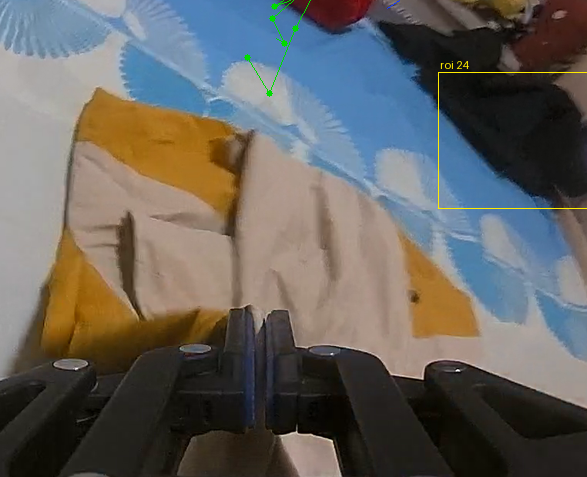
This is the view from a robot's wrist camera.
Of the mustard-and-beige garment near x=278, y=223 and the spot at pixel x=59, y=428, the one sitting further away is the mustard-and-beige garment near x=278, y=223.
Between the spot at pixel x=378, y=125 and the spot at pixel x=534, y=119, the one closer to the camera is the spot at pixel x=378, y=125.
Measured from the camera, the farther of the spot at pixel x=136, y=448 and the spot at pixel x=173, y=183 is the spot at pixel x=173, y=183.
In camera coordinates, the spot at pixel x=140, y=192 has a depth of 54.7 cm.
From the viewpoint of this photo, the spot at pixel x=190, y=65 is 80.2 cm away.
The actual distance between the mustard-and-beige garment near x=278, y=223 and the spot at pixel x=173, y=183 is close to 11.6 cm.
